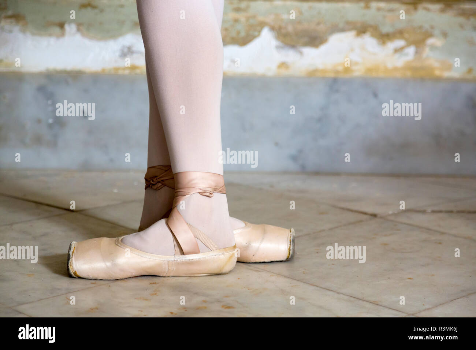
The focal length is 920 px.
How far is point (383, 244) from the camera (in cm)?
145.5
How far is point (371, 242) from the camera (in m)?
1.465
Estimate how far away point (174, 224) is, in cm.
125.6
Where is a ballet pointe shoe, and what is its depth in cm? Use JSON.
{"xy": [152, 264], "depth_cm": 126.0}
